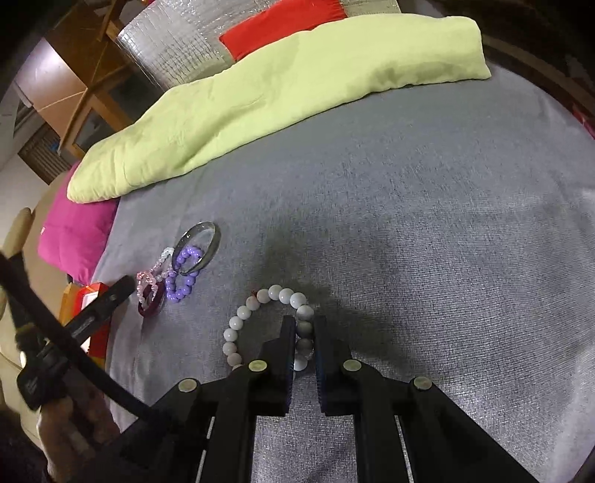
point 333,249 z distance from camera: 15 cm
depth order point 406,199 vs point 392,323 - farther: point 406,199
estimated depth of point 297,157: 21 cm
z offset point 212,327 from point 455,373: 8 cm
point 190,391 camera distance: 6 cm
